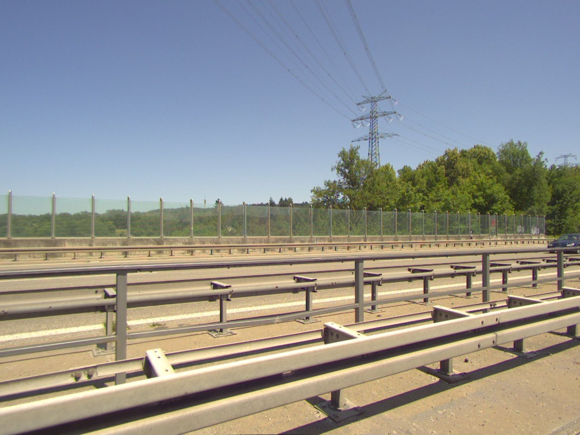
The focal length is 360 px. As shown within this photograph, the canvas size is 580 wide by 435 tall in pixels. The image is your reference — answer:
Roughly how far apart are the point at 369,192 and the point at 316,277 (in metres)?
53.9

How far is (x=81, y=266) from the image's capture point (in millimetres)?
14568

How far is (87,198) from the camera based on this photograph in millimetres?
20500

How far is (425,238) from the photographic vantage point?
35194mm

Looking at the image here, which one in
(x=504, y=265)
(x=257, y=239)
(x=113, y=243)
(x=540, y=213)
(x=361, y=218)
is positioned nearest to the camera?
(x=504, y=265)

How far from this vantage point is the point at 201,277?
1108cm

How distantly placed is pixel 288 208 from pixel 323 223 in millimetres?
7919

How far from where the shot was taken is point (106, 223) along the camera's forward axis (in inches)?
831

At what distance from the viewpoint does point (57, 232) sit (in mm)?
19488

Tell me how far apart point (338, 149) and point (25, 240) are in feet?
175

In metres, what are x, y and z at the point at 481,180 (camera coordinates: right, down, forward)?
(26.27, -4.83, 50.43)

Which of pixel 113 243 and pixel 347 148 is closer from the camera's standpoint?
pixel 113 243

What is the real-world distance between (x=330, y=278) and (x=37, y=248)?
18542mm

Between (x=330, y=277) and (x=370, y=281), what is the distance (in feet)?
2.34

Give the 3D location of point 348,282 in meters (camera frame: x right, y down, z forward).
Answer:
(1.00, 1.06, 6.12)

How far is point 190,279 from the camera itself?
10559 millimetres

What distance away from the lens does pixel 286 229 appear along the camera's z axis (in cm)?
2842

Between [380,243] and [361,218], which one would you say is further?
[361,218]

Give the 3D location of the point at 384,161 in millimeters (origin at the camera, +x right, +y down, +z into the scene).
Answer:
(18335, -10403, 70719)

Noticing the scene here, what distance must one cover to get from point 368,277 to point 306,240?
71.0ft

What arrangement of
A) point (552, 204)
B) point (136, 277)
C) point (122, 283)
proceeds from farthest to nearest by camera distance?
point (552, 204)
point (136, 277)
point (122, 283)

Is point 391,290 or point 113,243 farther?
point 113,243

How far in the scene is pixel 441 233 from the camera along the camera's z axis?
3867 cm
